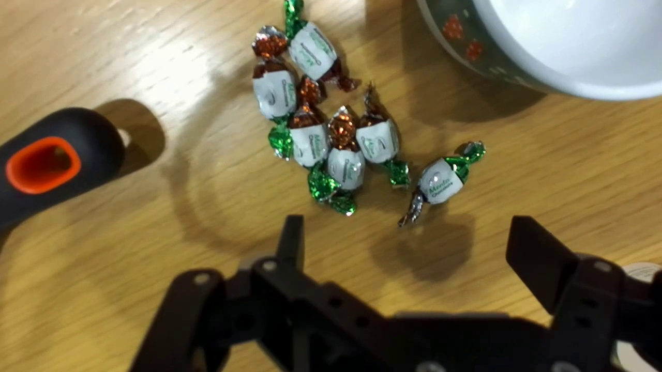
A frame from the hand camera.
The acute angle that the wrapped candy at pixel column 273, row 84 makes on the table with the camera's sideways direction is 80 deg.
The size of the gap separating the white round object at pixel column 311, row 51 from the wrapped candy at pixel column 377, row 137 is 2.5 cm.
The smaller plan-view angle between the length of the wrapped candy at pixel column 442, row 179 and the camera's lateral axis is 46 deg.
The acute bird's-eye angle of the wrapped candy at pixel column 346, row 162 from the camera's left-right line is 89 deg.
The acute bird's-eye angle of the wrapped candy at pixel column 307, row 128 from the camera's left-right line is 79 deg.
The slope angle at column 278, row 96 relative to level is 13 deg.
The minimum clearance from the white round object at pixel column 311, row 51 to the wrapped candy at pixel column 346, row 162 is 2.0 cm.
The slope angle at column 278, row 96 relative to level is 13 deg.
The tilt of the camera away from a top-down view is 19 deg.
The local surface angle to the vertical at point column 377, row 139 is 77 deg.
